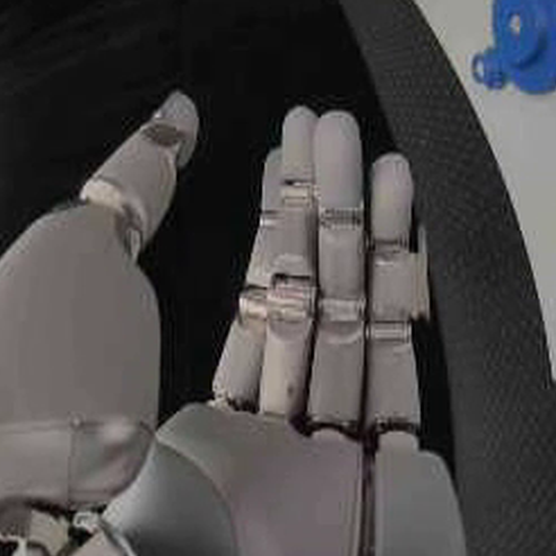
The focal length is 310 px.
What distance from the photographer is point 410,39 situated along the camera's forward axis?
278 millimetres

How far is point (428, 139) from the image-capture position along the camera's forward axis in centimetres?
29.3

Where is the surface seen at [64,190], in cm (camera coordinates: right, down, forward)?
(-67.2, -21.5, 81.0)

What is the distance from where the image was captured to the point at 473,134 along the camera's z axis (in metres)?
0.223

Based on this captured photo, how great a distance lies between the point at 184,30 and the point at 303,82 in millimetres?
466

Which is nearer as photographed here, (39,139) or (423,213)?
(423,213)

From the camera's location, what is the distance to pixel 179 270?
654 millimetres

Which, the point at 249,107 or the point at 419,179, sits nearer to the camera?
the point at 419,179

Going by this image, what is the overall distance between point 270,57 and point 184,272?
599 millimetres

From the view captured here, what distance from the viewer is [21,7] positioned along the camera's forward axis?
87.8 centimetres

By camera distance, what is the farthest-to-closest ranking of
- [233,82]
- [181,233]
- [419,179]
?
[233,82] → [181,233] → [419,179]

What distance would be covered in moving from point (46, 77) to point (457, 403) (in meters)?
1.507

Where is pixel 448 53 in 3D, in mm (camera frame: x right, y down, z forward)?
(154, -143, 221)

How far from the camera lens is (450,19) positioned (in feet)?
0.674

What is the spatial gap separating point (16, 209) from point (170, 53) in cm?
71.5

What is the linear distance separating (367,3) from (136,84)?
0.823 m

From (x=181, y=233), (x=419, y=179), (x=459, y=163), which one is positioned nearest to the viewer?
(x=459, y=163)

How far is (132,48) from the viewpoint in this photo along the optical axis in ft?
2.979

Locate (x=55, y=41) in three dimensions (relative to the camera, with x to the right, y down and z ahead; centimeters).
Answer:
(-95.7, -84.7, 96.6)

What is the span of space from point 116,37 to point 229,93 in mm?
564

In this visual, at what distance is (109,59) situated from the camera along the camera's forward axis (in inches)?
35.68

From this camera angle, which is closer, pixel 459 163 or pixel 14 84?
pixel 459 163

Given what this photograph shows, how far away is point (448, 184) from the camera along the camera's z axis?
10.79 inches
